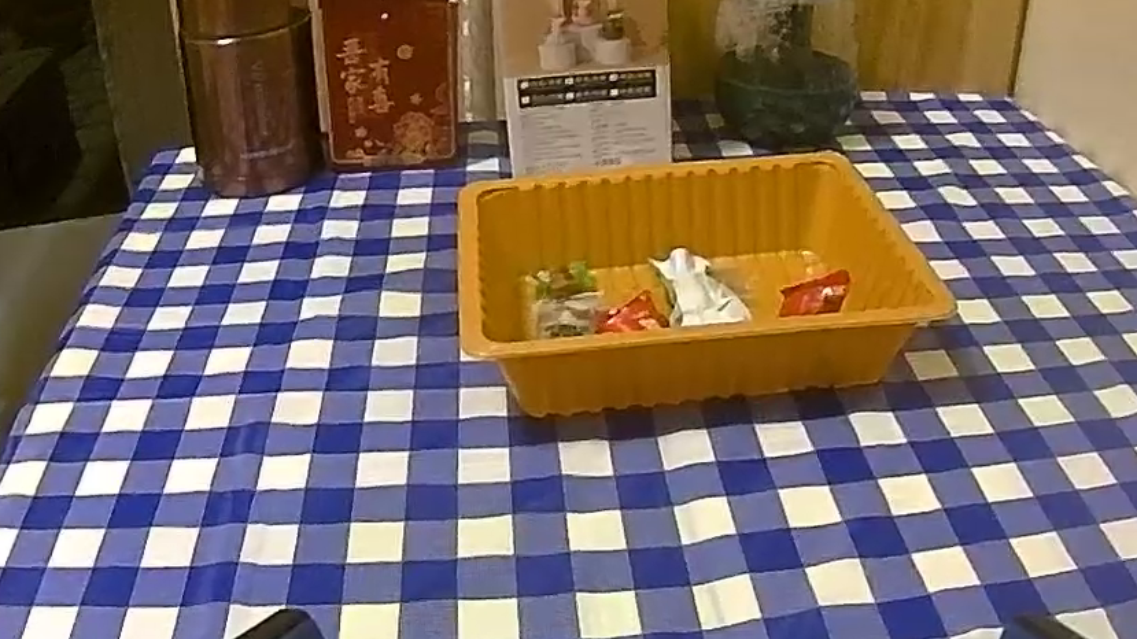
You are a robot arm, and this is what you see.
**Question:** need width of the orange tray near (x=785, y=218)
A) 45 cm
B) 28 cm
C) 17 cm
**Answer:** B

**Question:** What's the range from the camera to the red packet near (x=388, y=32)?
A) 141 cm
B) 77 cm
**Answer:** B

